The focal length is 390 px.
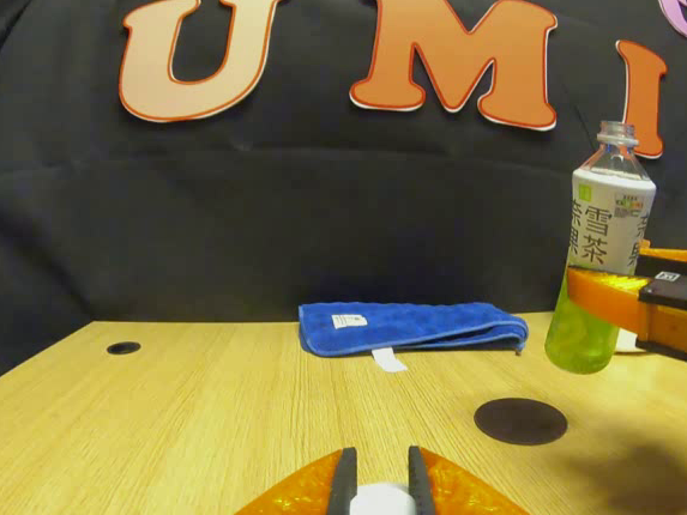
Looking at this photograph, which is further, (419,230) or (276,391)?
(419,230)

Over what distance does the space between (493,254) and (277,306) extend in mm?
406

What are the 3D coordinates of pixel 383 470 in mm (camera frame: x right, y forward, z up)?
(30, 271, -199)

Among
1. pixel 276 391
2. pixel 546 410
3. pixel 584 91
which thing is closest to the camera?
pixel 546 410

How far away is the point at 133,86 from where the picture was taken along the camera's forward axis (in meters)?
0.574

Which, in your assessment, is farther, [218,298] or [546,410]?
[218,298]

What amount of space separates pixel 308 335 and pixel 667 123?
87.4cm

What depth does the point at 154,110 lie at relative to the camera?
0.590 meters

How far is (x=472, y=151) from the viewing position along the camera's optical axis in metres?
0.608

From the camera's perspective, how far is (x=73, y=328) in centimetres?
64.6

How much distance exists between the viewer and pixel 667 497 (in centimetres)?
16.0

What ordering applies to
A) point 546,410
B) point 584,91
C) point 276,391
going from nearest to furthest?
point 546,410 → point 276,391 → point 584,91

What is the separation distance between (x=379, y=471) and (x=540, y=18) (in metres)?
0.843

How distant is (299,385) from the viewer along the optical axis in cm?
45.2

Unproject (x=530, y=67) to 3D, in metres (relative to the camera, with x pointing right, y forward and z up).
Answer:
(0.320, 0.550, 0.398)

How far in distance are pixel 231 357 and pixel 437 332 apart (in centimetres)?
31.4

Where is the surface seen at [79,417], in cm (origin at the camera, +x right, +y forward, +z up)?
(-30.4, 32.0, -19.1)

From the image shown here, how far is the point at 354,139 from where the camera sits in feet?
2.004

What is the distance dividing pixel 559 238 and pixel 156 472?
0.732 metres

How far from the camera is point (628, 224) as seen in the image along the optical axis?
0.220 metres

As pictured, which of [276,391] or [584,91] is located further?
[584,91]

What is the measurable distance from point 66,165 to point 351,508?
0.773 metres

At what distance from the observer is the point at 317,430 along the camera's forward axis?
341mm
